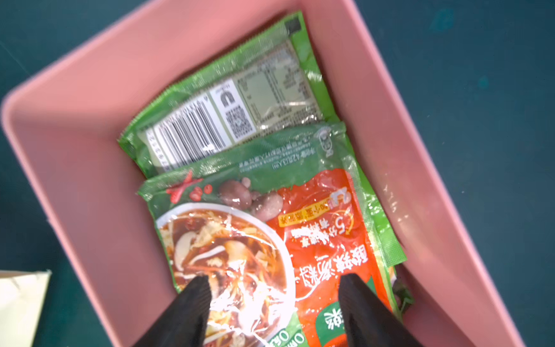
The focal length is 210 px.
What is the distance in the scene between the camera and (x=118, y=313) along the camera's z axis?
0.10 meters

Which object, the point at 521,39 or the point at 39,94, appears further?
the point at 521,39

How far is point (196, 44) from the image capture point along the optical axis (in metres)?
0.12

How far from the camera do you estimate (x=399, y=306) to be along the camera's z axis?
0.15 m

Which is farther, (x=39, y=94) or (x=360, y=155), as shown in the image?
(x=360, y=155)

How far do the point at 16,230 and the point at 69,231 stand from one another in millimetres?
157

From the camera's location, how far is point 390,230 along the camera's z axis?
14.2 centimetres

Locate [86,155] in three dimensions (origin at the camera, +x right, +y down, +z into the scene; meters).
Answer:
(-0.110, -0.010, 0.119)

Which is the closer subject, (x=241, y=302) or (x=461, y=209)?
(x=241, y=302)

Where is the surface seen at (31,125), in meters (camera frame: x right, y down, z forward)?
(-0.120, -0.022, 0.099)

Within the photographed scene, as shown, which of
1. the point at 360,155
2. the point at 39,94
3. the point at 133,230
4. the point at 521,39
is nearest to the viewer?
the point at 39,94

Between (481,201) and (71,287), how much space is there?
344 mm

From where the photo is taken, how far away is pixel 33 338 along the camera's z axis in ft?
0.59

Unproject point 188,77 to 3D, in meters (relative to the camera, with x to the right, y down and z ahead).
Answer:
(-0.054, -0.055, 0.128)

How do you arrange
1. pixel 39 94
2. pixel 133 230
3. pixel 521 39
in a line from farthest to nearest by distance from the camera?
1. pixel 521 39
2. pixel 133 230
3. pixel 39 94

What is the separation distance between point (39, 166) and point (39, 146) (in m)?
0.01

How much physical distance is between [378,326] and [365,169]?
98 millimetres

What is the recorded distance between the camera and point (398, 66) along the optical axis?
0.17 meters

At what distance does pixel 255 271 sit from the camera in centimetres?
12.8

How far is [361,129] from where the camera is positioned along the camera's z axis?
5.08 inches

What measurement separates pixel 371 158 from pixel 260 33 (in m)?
0.10

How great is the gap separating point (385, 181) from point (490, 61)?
0.13 m

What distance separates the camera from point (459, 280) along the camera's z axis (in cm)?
10.7
